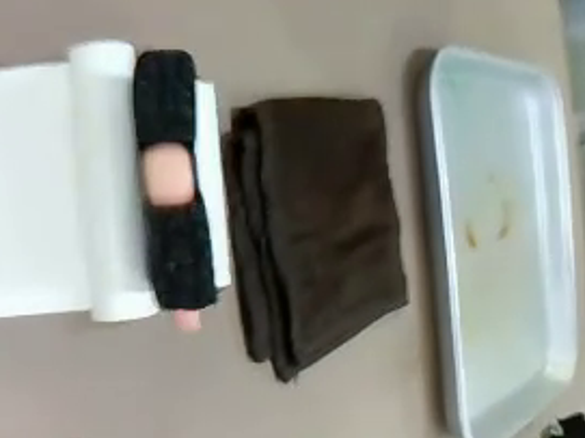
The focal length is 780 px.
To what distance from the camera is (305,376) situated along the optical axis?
512 millimetres

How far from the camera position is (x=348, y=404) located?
0.550m

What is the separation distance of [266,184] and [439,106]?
0.697ft

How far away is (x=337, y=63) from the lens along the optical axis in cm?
56.1

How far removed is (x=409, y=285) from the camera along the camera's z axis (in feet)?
2.036

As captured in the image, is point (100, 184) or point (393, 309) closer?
point (100, 184)

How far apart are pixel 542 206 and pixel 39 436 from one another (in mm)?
654

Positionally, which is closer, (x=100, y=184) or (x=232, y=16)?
(x=100, y=184)

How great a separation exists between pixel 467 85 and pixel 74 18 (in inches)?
17.47

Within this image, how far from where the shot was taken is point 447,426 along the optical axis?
2.150ft

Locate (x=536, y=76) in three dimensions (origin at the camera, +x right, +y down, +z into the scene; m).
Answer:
(0.269, -0.155, 0.824)

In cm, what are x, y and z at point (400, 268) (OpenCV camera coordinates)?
(8.3, 3.8, 59.6)

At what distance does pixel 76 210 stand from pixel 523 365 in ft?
2.028

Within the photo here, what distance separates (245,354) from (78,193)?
0.198m

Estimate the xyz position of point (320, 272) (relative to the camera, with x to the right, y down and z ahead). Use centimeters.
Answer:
(1.9, 3.6, 51.6)

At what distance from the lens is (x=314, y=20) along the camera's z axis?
54.2cm

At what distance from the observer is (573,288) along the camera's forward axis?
87.5cm

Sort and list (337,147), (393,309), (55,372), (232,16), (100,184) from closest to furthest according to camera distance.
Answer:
(100,184) → (55,372) → (232,16) → (337,147) → (393,309)

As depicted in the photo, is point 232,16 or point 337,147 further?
point 337,147

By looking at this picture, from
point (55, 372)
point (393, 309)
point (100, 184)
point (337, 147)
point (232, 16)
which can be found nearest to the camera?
point (100, 184)

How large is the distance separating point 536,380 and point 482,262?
188mm

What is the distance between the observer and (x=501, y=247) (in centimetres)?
76.2

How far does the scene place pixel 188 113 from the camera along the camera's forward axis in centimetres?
23.9
